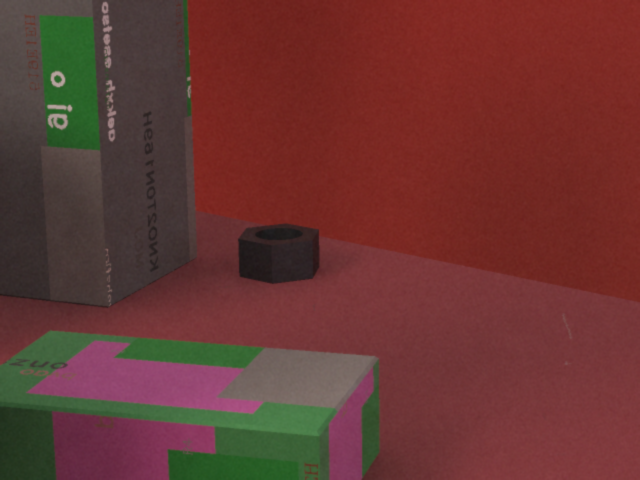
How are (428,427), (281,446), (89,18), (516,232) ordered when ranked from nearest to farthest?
(281,446)
(428,427)
(89,18)
(516,232)

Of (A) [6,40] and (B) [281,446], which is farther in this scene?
(A) [6,40]

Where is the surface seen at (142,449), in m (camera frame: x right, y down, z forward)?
(-0.039, 0.046, 0.355)

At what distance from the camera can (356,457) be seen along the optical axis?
1.225 ft

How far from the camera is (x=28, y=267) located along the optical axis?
0.525 meters

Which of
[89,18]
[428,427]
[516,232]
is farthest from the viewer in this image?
[516,232]

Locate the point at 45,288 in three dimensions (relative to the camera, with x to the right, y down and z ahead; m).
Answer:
(-0.090, 0.016, 0.524)

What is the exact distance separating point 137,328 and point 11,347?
0.130 feet

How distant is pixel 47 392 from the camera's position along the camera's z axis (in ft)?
1.207

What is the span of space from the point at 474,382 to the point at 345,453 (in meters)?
0.089

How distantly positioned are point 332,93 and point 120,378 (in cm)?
55.6

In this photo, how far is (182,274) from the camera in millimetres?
553

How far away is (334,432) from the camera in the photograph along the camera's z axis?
35.3 centimetres

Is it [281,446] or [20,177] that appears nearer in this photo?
[281,446]

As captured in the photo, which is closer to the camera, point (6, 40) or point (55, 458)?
point (55, 458)

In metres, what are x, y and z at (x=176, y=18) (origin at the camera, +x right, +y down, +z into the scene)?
(-0.049, -0.075, 0.542)

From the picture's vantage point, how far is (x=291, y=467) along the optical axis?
0.345m

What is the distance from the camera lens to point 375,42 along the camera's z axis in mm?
888

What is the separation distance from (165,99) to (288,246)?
0.212 feet

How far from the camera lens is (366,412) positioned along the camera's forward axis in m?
0.380

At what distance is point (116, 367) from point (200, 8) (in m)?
0.614

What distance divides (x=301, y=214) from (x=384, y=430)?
1.792ft

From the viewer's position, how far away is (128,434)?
0.355 metres
